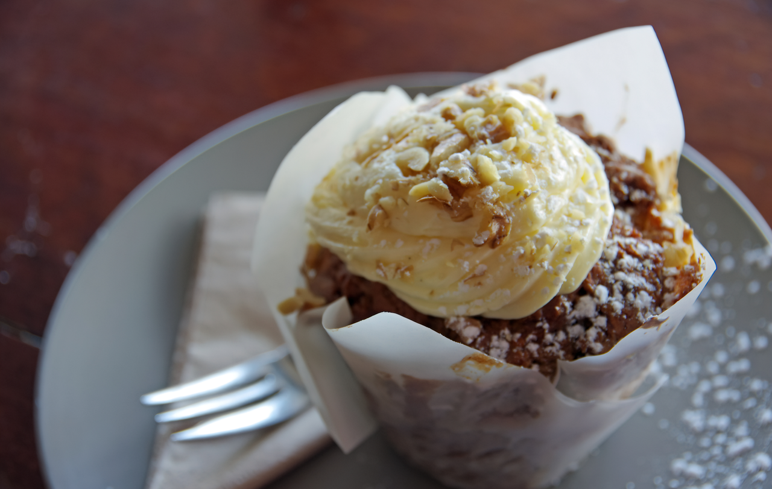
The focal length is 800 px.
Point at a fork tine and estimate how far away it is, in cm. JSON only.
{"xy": [217, 380], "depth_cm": 18.9}
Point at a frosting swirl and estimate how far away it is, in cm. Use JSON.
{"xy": [466, 204], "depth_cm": 14.0}
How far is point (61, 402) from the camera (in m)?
0.185
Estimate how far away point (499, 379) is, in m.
0.143
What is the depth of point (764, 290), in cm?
18.5
